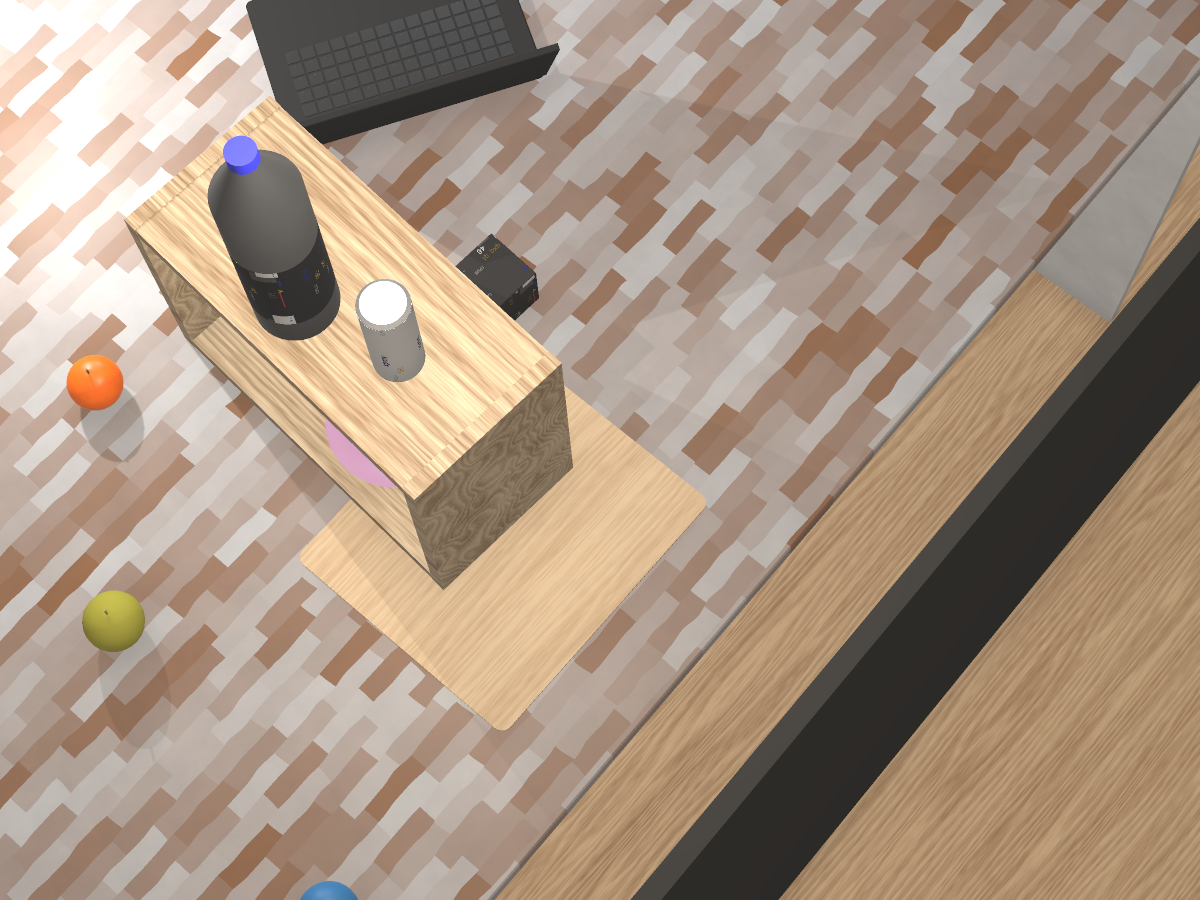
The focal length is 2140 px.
Is it the case that the bottle near (274, 240) lies farther from the camera than the laptop near (390, 57)? Answer: Nope.
From where this photo was taken, how far away is the can near (390, 330)? No need to be exact. Answer: About 2.0 meters.
Estimate the distance from the camera to point (519, 418). No need to be exact. Answer: About 2.1 meters.
Give me the range from the camera to point (617, 695). No need to be exact. Answer: About 2.3 meters.
how far is it the bottle near (274, 240) to point (94, 393)
No need to be exact. Answer: About 0.6 meters.
What is the depth value of point (94, 393)? No need to be exact. Answer: About 2.4 meters.
Estimate how far from the lens point (713, 548) is. No need to be exact. Answer: About 2.4 meters.
